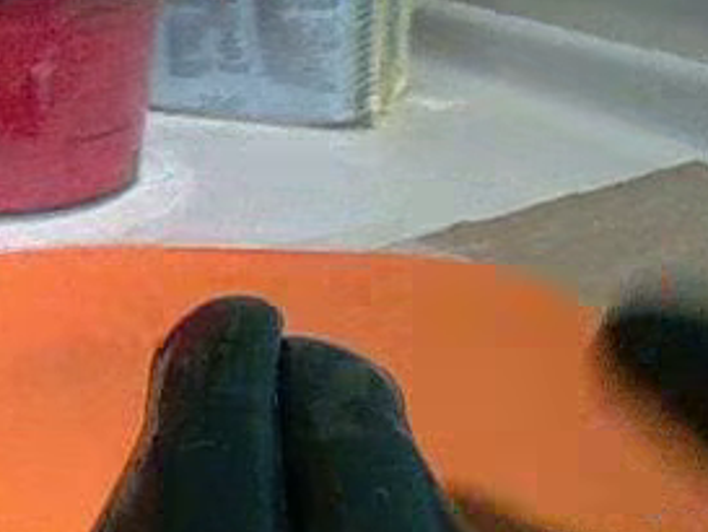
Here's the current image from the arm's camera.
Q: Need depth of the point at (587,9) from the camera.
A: Its depth is about 50.9 cm.
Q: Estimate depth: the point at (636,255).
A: 36.4 cm.
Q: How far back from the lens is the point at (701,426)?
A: That's 15.9 cm.
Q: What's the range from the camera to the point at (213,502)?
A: Around 6.6 cm.
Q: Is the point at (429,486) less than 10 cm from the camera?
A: Yes
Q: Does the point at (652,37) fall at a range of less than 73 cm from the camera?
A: Yes
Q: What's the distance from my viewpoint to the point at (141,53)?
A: Approximately 37.1 cm.
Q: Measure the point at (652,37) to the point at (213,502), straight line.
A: I get 45.8 cm.
